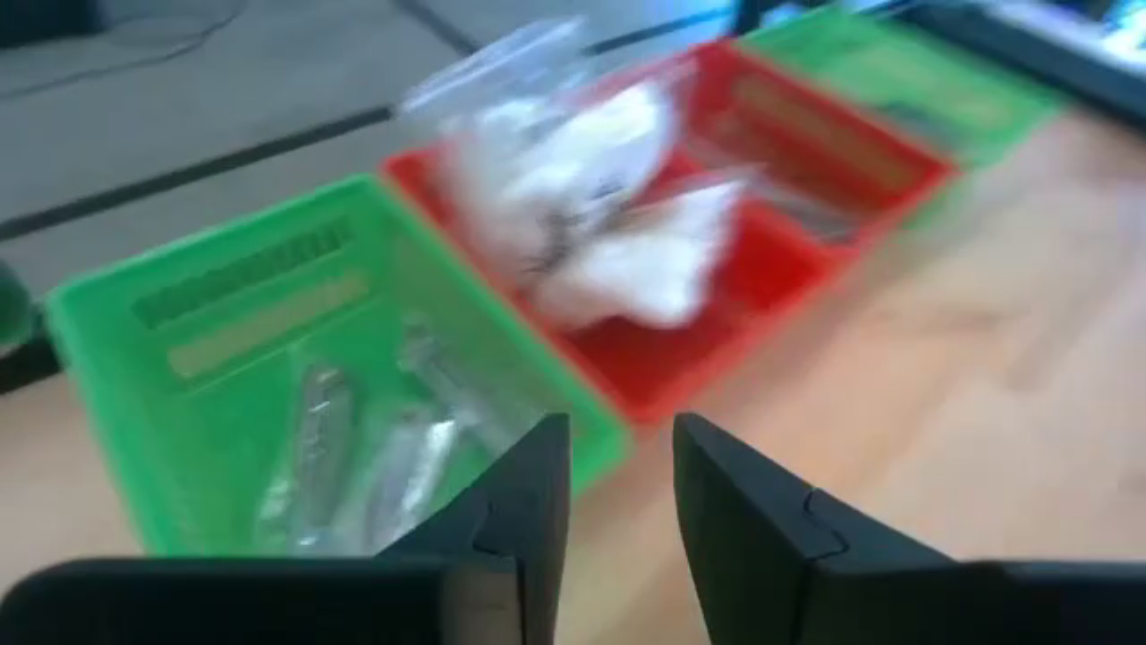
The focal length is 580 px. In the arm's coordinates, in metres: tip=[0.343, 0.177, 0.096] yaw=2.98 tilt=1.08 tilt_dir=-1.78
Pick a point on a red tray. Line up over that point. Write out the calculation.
Red tray: at (647, 366)
Spot straight below the gripper: (579, 604)
Gap right in the picture ≈ 0.028 m
Gap up in the picture ≈ 0.095 m
Picture right, in the arm's axes = (cos(yaw), sin(yaw)) = (cos(2.98), sin(2.98)) = (-0.987, 0.161)
Picture up, in the arm's axes = (-sin(yaw), cos(yaw)) = (-0.161, -0.987)
Move = gap right · picture right + gap up · picture up = 0.028 · (-0.987, 0.161) + 0.095 · (-0.161, -0.987) = (-0.043, -0.089) m
Target = tip + move = (0.343, 0.177) + (-0.043, -0.089) = (0.300, 0.088) m
Distance to move = √((-0.043)² + (-0.089)²) = 0.099 m
Lined up before moving (within 0.02 m)? 0.099 ≥ 0.02, so no
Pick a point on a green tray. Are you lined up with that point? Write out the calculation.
Green tray: at (192, 330)
Spot straight below the gripper: (579, 604)
Gap right in the picture ≈ -0.145 m
Gap up in the picture ≈ 0.081 m
Picture right, in the arm's axes = (cos(yaw), sin(yaw)) = (cos(2.98), sin(2.98)) = (-0.987, 0.161)
Picture up, in the arm's axes = (-sin(yaw), cos(yaw)) = (-0.161, -0.987)
Move = gap right · picture right + gap up · picture up = -0.145 · (-0.987, 0.161) + 0.081 · (-0.161, -0.987) = (0.130, -0.103) m
Target = tip + move = (0.343, 0.177) + (0.130, -0.103) = (0.473, 0.074) m
Distance to move = √(0.130² + (-0.103)²) = 0.166 m
Lined up (within 0.02 m)? 0.166 ≥ 0.02, so no
